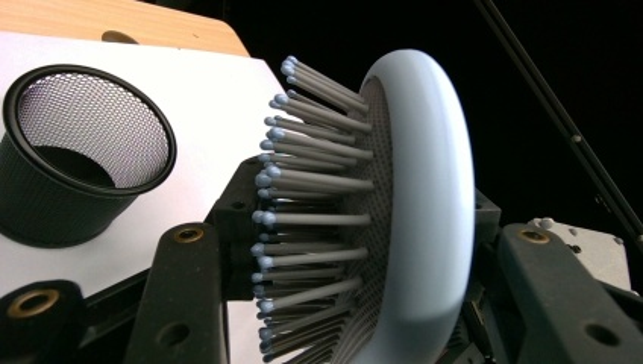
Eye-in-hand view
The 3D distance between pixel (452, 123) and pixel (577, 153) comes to 110.4 centimeters.
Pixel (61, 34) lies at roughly 34.1 centimeters from the camera.
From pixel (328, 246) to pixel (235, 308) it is 26.5 centimeters.
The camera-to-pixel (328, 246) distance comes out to 8.8 centimeters.
